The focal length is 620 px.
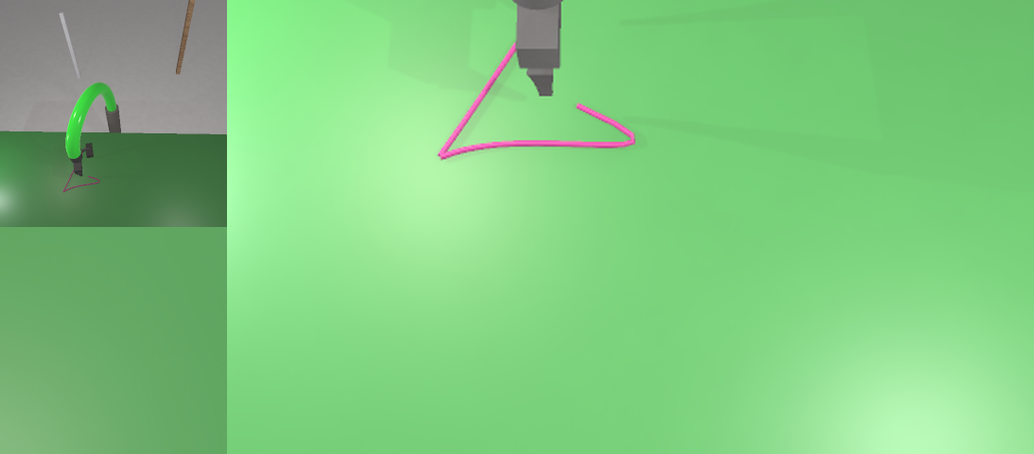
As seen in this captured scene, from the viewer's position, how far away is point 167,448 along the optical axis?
0.525 ft

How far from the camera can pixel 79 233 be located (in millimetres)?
152

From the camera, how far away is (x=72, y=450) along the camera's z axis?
0.160 m

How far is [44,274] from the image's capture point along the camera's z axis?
0.503 feet

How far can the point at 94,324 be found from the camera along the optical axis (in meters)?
0.155
